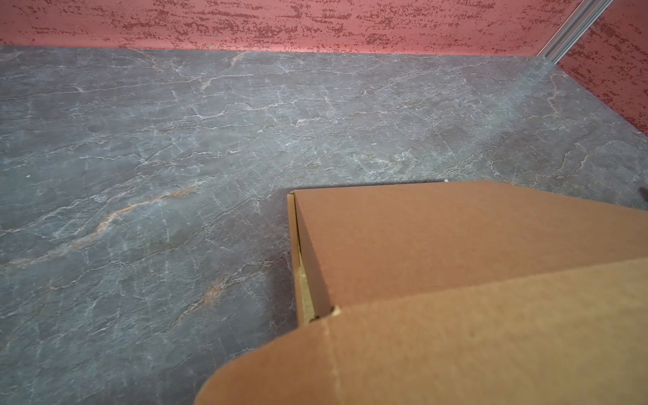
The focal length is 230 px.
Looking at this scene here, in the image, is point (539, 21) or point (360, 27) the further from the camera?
point (539, 21)

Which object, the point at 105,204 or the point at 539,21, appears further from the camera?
the point at 539,21

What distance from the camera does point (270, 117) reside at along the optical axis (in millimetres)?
295

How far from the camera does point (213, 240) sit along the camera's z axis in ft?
0.664

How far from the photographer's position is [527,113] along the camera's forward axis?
39.0cm

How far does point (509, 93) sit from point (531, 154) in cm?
15.2

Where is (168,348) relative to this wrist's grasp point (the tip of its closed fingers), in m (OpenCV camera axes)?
(-0.106, 0.045, 0.064)

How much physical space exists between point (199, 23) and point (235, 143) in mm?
230

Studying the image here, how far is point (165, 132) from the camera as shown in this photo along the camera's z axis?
0.848ft

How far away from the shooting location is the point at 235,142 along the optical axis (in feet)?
0.869

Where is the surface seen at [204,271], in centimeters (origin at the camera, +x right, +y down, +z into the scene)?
(-9.7, 5.4, 18.8)

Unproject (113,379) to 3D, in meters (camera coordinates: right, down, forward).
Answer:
(-0.134, 0.107, 0.146)

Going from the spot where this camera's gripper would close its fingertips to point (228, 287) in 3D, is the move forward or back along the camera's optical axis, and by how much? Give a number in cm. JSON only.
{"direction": "forward", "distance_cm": 9.0}

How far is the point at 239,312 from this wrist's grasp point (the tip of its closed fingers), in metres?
0.107

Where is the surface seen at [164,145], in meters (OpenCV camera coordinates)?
(-0.171, -0.056, 0.248)

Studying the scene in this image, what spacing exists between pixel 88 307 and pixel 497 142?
486 mm

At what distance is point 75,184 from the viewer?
0.692 feet

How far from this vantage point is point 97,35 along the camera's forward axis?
335 mm

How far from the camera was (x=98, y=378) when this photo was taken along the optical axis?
0.146m

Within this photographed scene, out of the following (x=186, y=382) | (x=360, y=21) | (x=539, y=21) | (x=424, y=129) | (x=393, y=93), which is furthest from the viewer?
(x=539, y=21)

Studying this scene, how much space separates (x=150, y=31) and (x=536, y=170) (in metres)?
0.593

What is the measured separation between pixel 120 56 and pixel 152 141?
0.172m

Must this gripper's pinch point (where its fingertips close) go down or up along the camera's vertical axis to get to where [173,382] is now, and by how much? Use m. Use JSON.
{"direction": "down", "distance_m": 0.061}

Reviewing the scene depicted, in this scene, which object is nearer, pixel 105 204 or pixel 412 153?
pixel 105 204

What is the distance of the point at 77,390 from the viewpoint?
0.464 ft

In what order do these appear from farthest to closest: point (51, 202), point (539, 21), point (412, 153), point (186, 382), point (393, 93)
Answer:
point (539, 21)
point (393, 93)
point (412, 153)
point (51, 202)
point (186, 382)

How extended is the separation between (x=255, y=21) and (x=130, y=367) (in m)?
0.431
